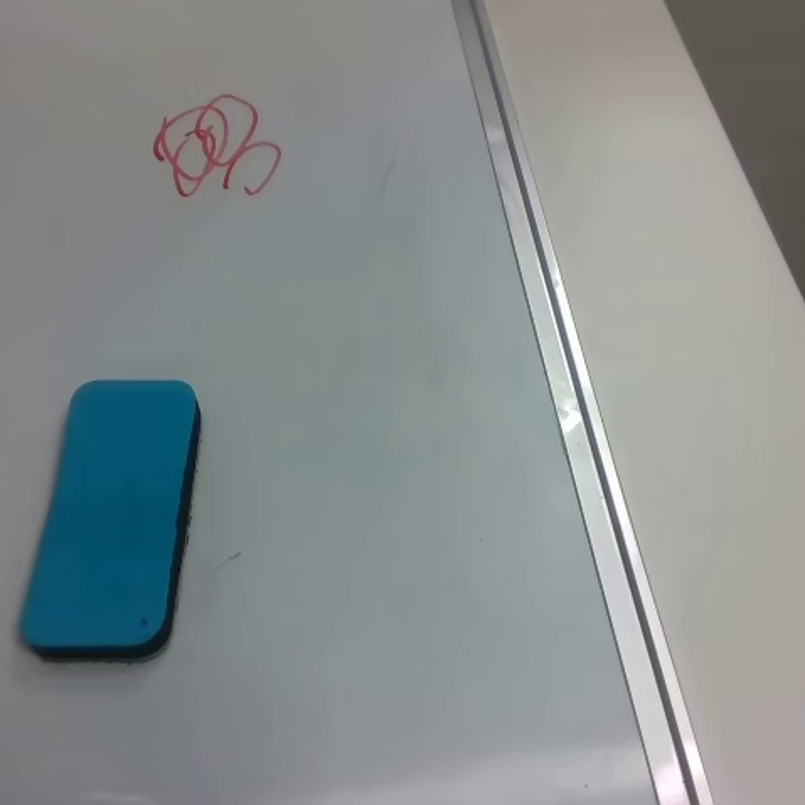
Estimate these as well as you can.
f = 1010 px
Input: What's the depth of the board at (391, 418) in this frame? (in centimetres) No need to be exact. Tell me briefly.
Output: Relative to the camera, the board at (391, 418) sits at a depth of 45 cm.
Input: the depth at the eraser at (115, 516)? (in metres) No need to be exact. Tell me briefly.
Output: In this image, the depth of the eraser at (115, 516) is roughly 0.41 m.
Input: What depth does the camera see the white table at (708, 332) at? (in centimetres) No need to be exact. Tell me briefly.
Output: The white table at (708, 332) sits 48 cm from the camera.
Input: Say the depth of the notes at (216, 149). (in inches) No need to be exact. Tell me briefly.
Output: Seen from the camera, the notes at (216, 149) lies at a depth of 23 in.
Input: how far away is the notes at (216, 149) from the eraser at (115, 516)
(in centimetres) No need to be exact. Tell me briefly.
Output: distance from the eraser at (115, 516) to the notes at (216, 149) is roughly 25 cm
